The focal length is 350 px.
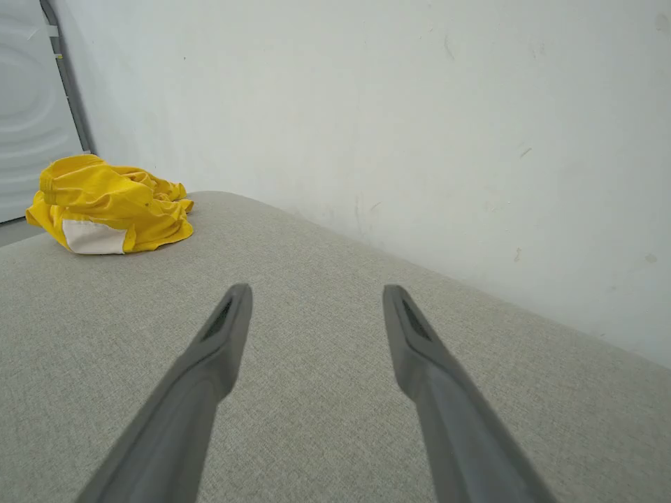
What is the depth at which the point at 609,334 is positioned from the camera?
41.4cm

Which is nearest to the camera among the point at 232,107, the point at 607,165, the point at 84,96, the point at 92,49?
the point at 607,165

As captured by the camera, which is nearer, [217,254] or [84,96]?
[217,254]

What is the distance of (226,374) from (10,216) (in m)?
1.765

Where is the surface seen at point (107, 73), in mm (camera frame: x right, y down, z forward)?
(-763, -600, 1096)

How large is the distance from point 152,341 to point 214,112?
2.196 feet

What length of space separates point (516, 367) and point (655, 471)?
0.092 m

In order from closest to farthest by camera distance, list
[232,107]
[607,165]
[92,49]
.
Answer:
[607,165]
[232,107]
[92,49]

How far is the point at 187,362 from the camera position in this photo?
3.00 inches

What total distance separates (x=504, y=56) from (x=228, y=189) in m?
0.674

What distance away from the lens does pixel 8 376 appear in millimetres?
229

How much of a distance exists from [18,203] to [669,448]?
6.083 ft

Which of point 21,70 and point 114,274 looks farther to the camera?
point 21,70

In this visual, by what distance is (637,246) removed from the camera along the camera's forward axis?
36.5 cm

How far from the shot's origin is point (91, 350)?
0.811 feet

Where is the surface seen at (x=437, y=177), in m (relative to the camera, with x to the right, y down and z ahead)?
(0.140, -0.102, 0.485)

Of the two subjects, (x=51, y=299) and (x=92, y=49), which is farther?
(x=92, y=49)

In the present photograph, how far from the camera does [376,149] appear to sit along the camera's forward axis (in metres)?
0.534

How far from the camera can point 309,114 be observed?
595 mm

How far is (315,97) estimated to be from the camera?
0.573m

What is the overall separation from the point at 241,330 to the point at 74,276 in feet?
1.116

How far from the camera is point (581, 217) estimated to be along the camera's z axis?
39.0 centimetres

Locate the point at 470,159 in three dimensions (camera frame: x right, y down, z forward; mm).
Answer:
(171, -117, 446)
